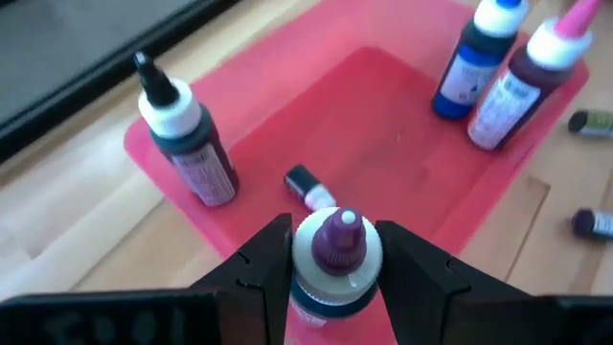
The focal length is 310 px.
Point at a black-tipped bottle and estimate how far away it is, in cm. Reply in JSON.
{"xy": [190, 144], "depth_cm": 16.9}
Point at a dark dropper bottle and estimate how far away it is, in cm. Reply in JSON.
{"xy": [334, 251], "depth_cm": 8.3}
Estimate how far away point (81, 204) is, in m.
0.238
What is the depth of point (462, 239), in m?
0.229
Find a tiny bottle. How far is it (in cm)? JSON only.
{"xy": [311, 188], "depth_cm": 22.4}
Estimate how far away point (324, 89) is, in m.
0.306
